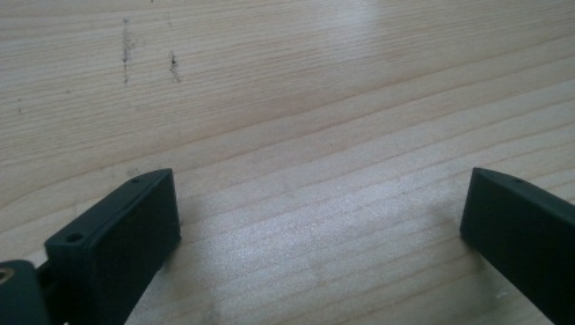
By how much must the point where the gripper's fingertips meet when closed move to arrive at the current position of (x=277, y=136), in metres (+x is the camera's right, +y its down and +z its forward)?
(-0.014, -0.018, 0.001)

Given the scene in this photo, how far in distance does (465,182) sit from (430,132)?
0.023m

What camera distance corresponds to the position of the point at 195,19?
0.144 m

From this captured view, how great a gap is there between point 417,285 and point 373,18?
120 mm

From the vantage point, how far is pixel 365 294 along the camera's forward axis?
90 millimetres

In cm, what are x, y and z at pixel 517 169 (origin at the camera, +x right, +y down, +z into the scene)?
(8.4, 0.3, 10.7)

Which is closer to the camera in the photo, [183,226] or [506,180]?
[506,180]

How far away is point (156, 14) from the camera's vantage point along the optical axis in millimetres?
146

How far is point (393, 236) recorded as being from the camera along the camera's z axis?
0.098 metres

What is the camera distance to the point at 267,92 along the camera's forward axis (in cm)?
12.4

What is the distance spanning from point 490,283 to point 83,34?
0.641 ft

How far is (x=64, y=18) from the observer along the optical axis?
0.145 metres

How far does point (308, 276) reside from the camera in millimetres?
93

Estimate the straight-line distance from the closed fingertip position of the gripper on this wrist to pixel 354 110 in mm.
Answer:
34

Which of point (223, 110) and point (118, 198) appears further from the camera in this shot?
point (223, 110)

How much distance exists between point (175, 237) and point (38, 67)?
0.108 metres

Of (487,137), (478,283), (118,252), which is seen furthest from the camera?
(487,137)

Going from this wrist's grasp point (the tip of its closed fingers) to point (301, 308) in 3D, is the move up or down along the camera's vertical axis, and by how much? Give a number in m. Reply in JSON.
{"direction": "down", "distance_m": 0.037}

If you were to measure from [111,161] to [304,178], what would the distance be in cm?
7.3

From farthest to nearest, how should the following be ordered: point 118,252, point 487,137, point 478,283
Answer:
point 487,137
point 478,283
point 118,252

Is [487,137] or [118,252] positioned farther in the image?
[487,137]

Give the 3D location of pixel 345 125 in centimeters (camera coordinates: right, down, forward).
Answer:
(2.3, -1.5, 11.6)

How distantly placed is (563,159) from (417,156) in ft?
0.178

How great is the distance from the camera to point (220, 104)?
0.121 metres

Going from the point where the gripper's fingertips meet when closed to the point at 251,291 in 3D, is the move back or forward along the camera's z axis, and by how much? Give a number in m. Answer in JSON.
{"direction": "back", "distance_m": 0.023}

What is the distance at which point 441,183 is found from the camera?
10.5 centimetres

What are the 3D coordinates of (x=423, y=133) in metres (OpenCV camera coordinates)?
(0.053, -0.011, 0.114)
